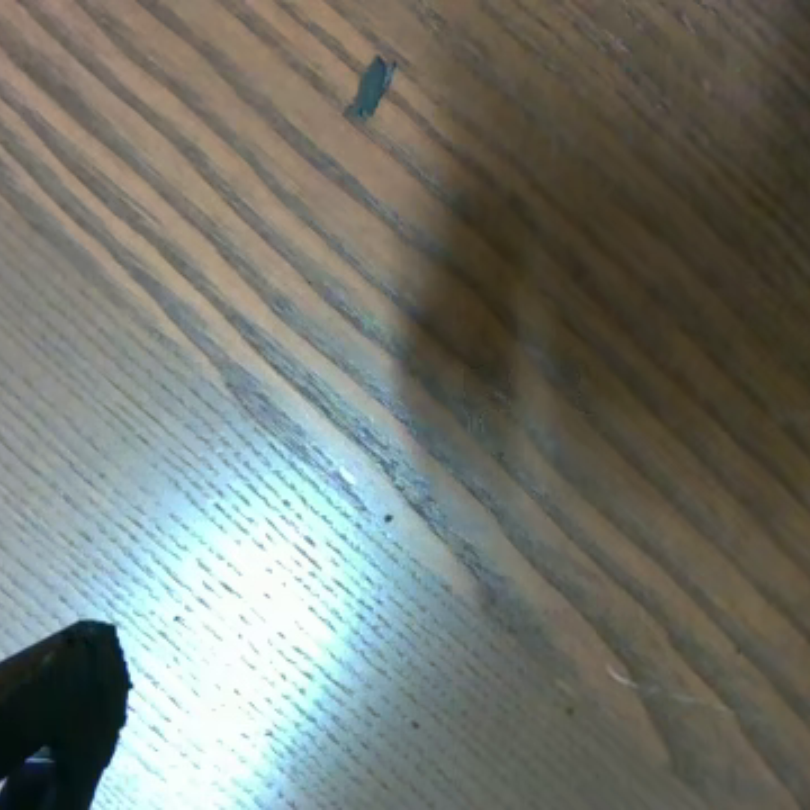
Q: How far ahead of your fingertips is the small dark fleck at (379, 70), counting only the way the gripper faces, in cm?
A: 10.9 cm
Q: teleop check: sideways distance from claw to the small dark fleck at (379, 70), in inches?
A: Left: 0.7 in
